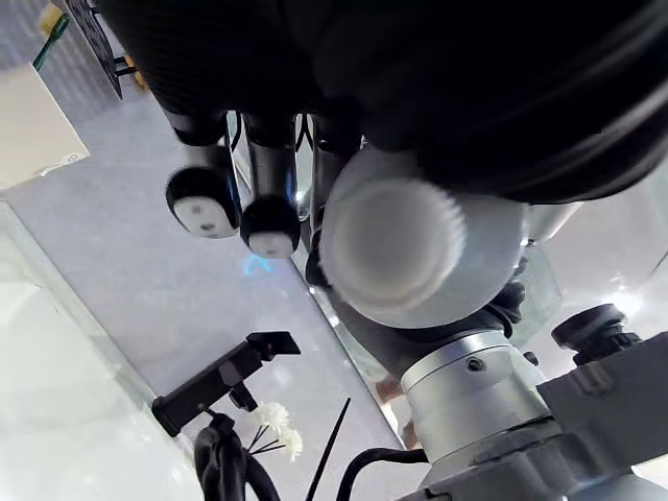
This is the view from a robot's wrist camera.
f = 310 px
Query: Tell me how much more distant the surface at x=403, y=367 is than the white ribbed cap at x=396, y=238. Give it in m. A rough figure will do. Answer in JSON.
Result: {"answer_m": 0.15}
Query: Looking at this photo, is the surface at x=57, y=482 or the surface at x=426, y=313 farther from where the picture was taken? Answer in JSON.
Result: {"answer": "surface at x=57, y=482"}
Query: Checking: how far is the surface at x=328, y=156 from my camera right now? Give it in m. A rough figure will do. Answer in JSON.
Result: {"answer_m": 0.11}
